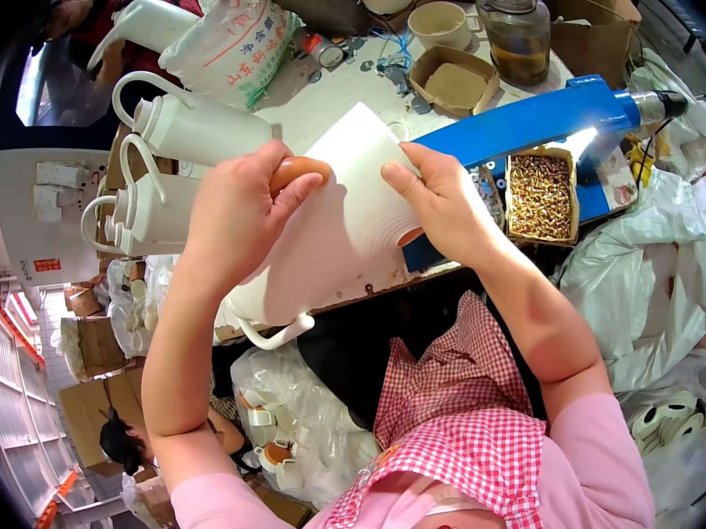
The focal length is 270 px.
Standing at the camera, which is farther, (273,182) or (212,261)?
(273,182)

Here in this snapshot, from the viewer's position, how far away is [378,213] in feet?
0.830

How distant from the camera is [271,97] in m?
0.635

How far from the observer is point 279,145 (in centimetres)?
19.9

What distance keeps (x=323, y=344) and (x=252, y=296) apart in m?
0.250

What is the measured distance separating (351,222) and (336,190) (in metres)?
0.034

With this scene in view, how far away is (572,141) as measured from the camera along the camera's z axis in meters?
0.265

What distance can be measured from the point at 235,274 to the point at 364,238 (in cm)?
13.2

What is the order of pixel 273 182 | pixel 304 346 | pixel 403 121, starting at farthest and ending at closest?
pixel 304 346 → pixel 403 121 → pixel 273 182

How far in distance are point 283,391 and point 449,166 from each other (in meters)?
0.619

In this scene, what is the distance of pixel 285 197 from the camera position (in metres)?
0.205

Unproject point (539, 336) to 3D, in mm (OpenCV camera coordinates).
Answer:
(193, 73, 227)

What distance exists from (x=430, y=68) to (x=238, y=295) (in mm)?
491

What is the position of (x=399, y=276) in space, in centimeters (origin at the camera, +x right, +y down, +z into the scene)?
(7.9, 2.1, 46.1)

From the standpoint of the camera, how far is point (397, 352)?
22.23 inches

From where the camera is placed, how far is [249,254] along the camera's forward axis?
192 millimetres

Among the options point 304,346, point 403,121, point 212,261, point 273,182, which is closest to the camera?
point 212,261

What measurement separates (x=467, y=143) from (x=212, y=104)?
0.551 metres

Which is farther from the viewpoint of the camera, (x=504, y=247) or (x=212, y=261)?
(x=504, y=247)

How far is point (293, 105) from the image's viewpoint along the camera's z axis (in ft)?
1.937

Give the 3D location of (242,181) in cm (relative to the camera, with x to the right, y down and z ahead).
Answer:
(-7.7, -5.8, 17.2)

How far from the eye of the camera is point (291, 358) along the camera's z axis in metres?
0.679
